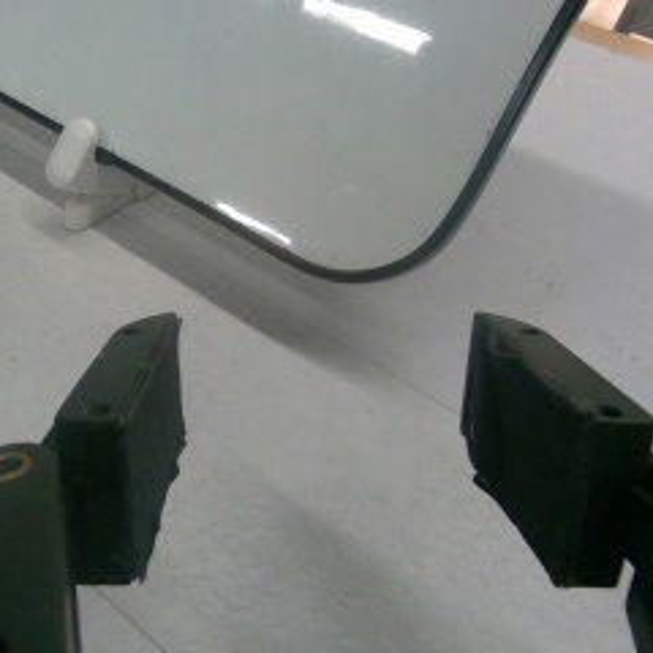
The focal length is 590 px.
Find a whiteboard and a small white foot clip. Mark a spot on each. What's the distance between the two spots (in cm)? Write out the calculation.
Whiteboard: at (314, 115), depth ≈ 15.7 cm
Small white foot clip: at (104, 189), depth ≈ 19.2 cm
Gap across the image ≈ 6.6 cm
Depth gap = 19.2 − 15.7 = 3.5 cm
Total distance = √(gap across the image² + depth gap²) = √(6.6² + 3.5²) = 7.5 cm
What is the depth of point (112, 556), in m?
0.071
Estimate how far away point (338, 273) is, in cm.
15.6
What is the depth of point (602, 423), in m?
0.069
